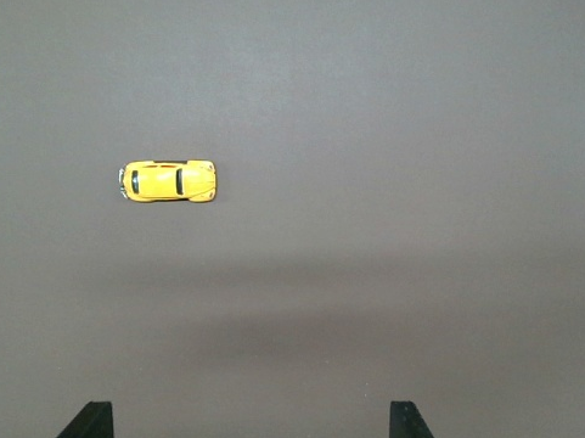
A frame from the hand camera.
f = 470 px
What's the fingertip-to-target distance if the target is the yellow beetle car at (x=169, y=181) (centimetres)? 40.1 cm.
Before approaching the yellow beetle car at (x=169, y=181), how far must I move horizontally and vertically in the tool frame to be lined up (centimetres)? Left: 11.7 cm and up: 8.8 cm.
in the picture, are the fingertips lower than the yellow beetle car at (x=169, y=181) Yes.
